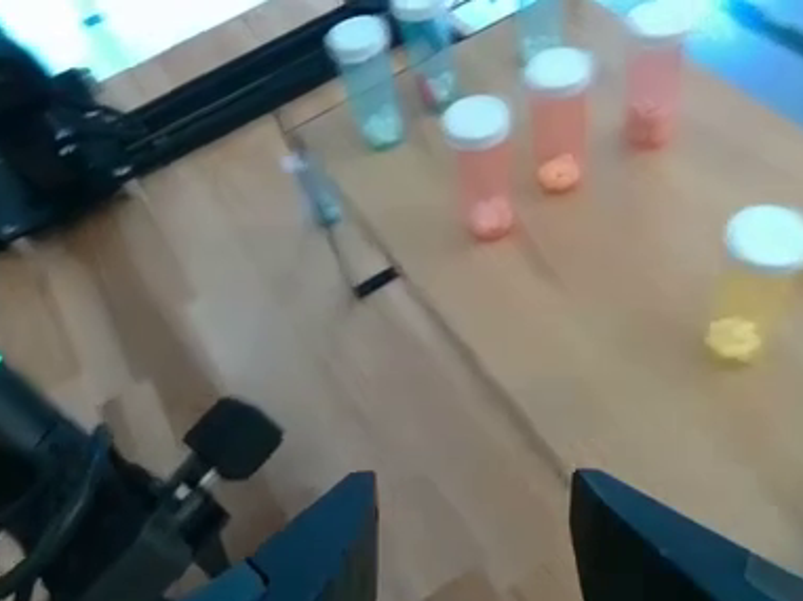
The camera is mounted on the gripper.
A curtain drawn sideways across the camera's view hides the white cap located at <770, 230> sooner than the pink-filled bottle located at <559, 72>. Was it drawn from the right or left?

Right

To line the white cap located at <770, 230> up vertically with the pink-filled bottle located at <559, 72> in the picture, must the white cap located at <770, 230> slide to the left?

Yes

